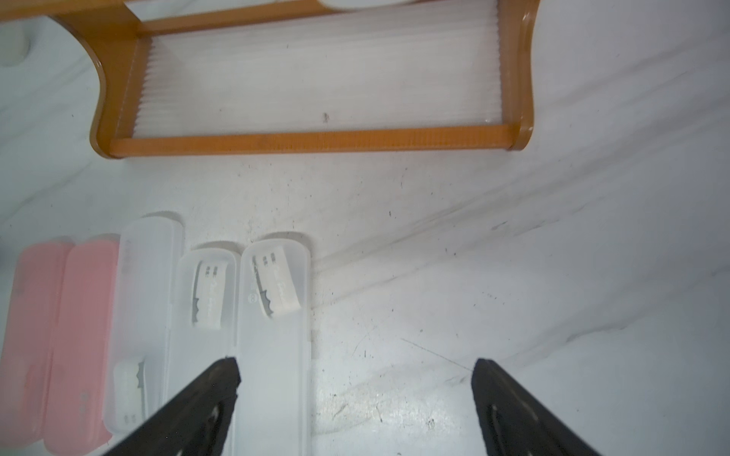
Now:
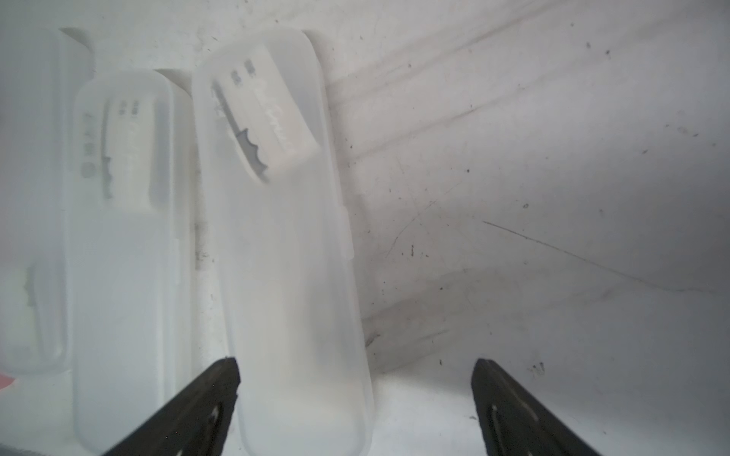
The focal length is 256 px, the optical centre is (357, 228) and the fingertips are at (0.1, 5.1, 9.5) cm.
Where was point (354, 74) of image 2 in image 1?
[333, 254]
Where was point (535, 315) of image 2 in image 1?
[428, 391]
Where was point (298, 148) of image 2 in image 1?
[290, 305]
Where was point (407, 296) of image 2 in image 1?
[362, 380]
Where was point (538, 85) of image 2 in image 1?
[425, 267]
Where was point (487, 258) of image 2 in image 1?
[404, 359]
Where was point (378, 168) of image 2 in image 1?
[346, 306]
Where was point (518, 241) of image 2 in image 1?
[418, 350]
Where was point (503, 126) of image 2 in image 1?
[409, 287]
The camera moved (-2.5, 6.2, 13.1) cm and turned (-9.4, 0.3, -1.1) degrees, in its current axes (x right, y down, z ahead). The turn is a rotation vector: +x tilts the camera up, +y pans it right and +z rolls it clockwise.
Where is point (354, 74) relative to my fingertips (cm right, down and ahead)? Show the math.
In image 1: (333, 254)
Lens distortion: small, but non-square pixels can throw off triangulation
Estimated depth ≈ 14.2 cm
Right of the camera ≈ -0.2 cm
Down from the camera ≈ -7.9 cm
Offset = (right, down, depth) − fingertips = (-0.2, -7.9, 14.2) − (0.1, 5.1, 9.5) = (-0.3, -13.0, 4.7) cm
Between the fingers? no
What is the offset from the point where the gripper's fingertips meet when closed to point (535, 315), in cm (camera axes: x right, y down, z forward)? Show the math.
In image 1: (428, 391)
Lens distortion: small
With the camera's turn undone = (428, 391) rotated by (9.4, -0.3, 1.1) degrees = (418, 338)
Parallax in x = 418 − 535 = -117 px
Pixels from centre = 418 − 357 = 61 px
Depth = (focal length × move right − pixels from centre × move ahead) / parallax = (256 × (-2.5) − 61 × 13.1) / (-117) = (-640 − 799.1) / (-117) = -1439.1 / (-117) = 12.3 cm
Right of the camera ≈ 8.6 cm
Down from the camera ≈ 3.9 cm
Offset = (right, down, depth) − fingertips = (8.6, 3.9, 12.3) − (0.1, 5.1, 9.5) = (8.5, -1.2, 2.8) cm
Between the fingers? no
